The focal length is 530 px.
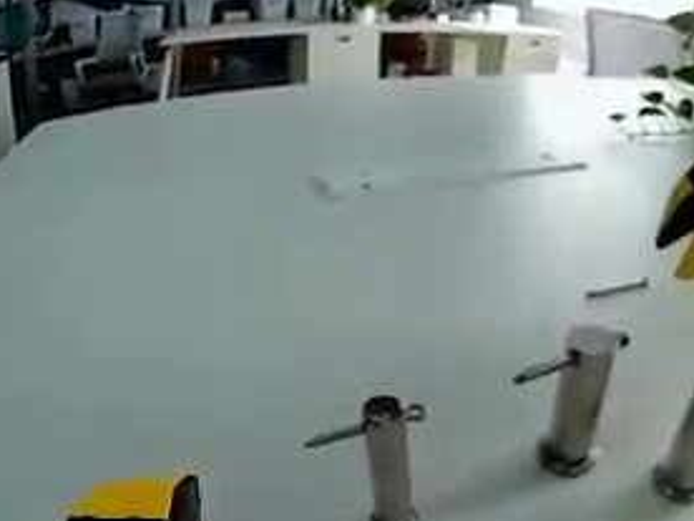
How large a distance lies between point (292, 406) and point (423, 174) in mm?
332

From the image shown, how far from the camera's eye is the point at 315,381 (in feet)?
0.863

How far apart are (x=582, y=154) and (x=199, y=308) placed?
0.476 metres

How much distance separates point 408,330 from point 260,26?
10.563 feet

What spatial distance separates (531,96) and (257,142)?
1.773 ft

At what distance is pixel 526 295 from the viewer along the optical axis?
32.1 cm

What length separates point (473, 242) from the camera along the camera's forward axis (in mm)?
389

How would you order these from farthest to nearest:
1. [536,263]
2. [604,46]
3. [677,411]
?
[604,46]
[536,263]
[677,411]

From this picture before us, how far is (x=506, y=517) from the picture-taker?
7.15 inches

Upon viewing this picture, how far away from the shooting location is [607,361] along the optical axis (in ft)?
0.562

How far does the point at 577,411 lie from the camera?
0.183 metres

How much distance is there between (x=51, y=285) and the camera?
1.170 ft

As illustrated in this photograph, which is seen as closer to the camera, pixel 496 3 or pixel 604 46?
pixel 604 46

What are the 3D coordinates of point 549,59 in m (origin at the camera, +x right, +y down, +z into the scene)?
(1.213, -1.269, 2.979)

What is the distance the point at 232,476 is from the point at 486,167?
42.7cm

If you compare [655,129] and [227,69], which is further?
[227,69]

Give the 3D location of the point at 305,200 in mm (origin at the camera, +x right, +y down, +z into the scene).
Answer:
(-38, -53, 477)

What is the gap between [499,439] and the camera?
21.9 centimetres

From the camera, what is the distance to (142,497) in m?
0.095

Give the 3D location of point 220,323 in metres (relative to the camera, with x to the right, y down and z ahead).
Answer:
(-0.077, 0.037, 0.312)

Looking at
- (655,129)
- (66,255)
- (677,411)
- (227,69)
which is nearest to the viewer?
(677,411)

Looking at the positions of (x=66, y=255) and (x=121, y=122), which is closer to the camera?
(x=66, y=255)

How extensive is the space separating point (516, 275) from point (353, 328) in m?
0.120
